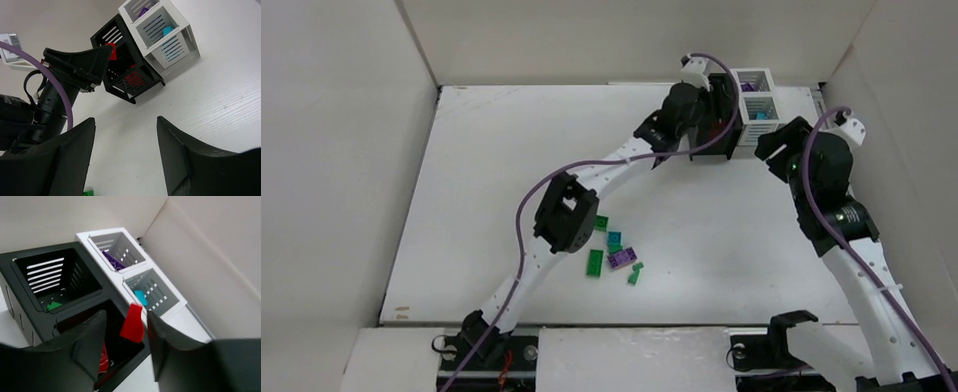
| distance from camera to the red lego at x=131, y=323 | 6.0 in |
